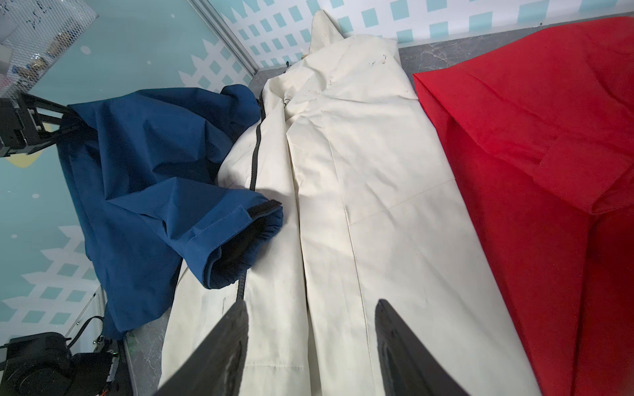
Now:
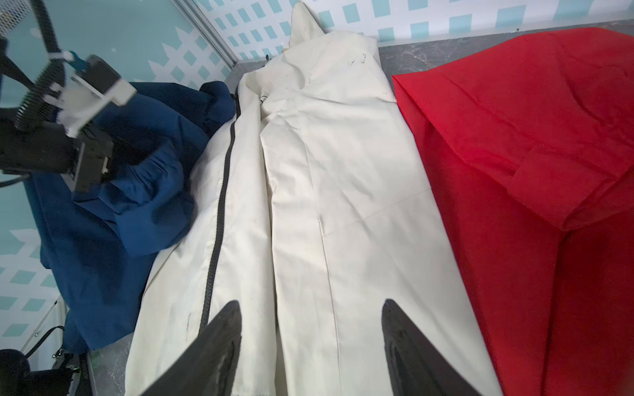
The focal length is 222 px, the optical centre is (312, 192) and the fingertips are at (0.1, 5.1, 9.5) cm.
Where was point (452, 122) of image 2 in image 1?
[475, 116]
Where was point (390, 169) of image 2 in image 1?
[413, 162]
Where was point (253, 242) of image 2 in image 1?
[283, 231]
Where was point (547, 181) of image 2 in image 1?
[574, 167]
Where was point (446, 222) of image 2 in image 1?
[470, 210]
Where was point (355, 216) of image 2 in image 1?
[380, 206]
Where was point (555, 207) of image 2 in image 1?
[582, 192]
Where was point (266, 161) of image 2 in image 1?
[293, 157]
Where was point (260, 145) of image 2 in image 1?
[286, 143]
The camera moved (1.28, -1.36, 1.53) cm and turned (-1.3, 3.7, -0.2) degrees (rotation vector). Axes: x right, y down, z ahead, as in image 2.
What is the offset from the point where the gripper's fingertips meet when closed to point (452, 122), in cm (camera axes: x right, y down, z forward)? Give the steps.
In image 1: (475, 116)
Lens distortion: small
With the camera's turn undone = (475, 116) rotated by (1.3, -3.7, 0.2) degrees = (455, 114)
Parallax in y = 114 − 122 = -8 px, too small to triangulate
Estimated depth ≈ 23.1 cm
Right of the camera ≈ 14.7 cm
Down from the camera ≈ -6.7 cm
Offset = (right, down, depth) − fingertips = (14.7, -6.7, 23.1) − (0.1, 5.1, 9.5) = (14.6, -11.8, 13.6) cm
Between the fingers? no
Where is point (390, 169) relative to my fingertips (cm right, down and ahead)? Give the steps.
In image 1: (413, 162)
Lens distortion: small, but non-square pixels can throw off triangulation
Estimated depth ≈ 22.6 cm
Right of the camera ≈ 8.0 cm
Down from the camera ≈ -2.1 cm
Offset = (right, down, depth) − fingertips = (8.0, -2.1, 22.6) − (0.1, 5.1, 9.5) = (7.9, -7.2, 13.1) cm
Between the fingers? no
